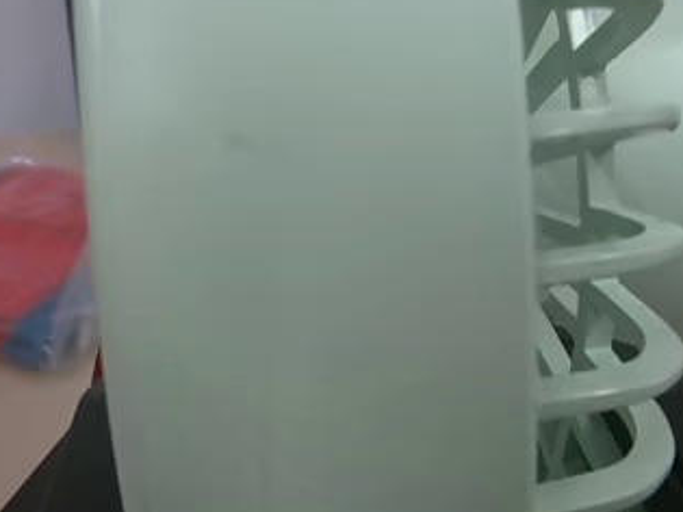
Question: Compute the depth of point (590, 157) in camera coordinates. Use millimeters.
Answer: 68

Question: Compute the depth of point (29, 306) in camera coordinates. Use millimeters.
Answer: 351

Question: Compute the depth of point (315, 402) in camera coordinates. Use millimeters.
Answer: 55

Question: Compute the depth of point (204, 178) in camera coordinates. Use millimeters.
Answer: 57

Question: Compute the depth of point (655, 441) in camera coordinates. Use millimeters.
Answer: 65

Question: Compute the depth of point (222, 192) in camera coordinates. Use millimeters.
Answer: 57

